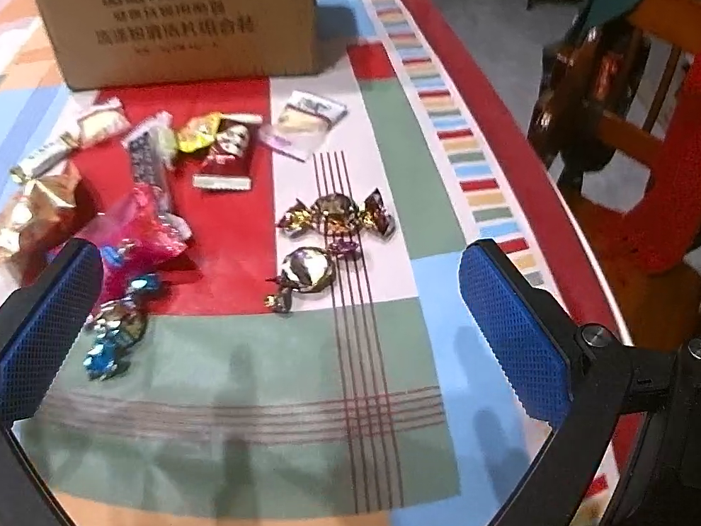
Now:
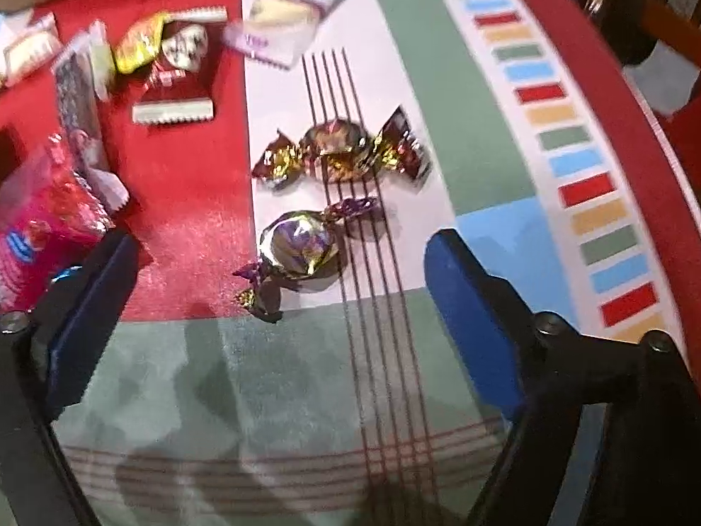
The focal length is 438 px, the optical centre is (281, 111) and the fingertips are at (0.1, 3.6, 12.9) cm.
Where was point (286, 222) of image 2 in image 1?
[300, 253]
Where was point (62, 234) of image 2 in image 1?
[148, 249]
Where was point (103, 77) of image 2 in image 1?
[169, 153]
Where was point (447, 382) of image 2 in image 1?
[402, 361]
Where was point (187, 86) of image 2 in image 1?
[234, 166]
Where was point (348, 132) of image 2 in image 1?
[342, 201]
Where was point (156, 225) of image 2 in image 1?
[208, 254]
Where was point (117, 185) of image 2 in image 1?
[183, 225]
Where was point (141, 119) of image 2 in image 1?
[199, 185]
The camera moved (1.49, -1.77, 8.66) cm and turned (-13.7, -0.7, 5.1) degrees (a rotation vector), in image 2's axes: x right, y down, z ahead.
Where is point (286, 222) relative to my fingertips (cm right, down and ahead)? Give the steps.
Same point in image 1: (300, 253)
Lens distortion: small
Corrected for the turn = (300, 253) rotated by (13.7, 0.7, -5.1) degrees = (312, 141)
Parallax in y = 141 - 222 = -81 px
Pixels from centre = 141 - 111 = 30 px
Depth = (focal length × move down - pixels from centre × move ahead) / parallax = (438 × (-1.77) - 30 × 8.66) / (-81) = (-775.26 - 259.8) / (-81) = -1035.06 / (-81) = 12.8 cm
Right of the camera = (x - centre x) × depth / focal length = (286 - 281) × 12.8 / 438 = 0.1 cm
Down from the camera = (y - centre y) × depth / focal length = (222 - 111) × 12.8 / 438 = 3.2 cm
From the fingertips = (right, down, depth) - fingertips = (0.1, 3.2, 12.8) - (0.1, 3.6, 12.9) = (0.0, -0.4, -0.1) cm
Would closing now pinch that exact spot? yes
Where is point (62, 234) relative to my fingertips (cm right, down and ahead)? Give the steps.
Same point in image 1: (148, 249)
Lens distortion: too large to triangulate
Estimated depth ≈ 13.5 cm
Right of the camera ≈ -7.7 cm
Down from the camera ≈ 4.3 cm
From the fingertips = (right, down, depth) - fingertips = (-7.7, 4.3, 13.5) - (0.1, 3.6, 12.9) = (-7.8, 0.7, 0.6) cm
Would closing now pinch that exact spot? no
